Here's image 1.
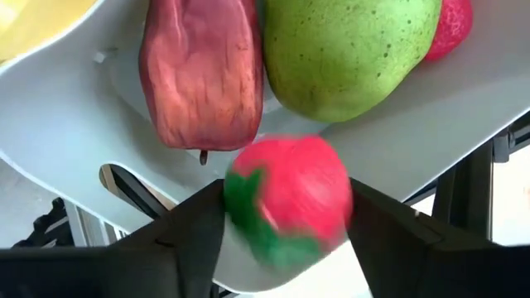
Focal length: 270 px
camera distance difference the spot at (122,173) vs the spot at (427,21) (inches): 2.1
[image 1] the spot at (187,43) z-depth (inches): 3.9
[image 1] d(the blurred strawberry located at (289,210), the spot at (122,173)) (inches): 4.4
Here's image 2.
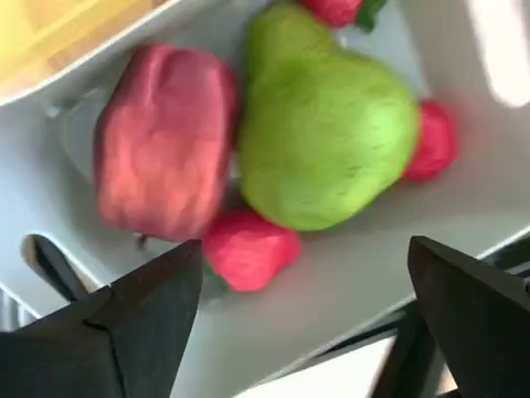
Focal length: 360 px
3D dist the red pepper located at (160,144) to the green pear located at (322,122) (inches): 2.3
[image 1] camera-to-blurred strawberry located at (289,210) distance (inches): 3.2
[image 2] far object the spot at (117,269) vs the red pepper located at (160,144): spot at (117,269)
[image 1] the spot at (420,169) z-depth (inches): 4.9
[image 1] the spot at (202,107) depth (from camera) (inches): 4.2
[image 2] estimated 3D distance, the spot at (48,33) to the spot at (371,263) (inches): 7.0
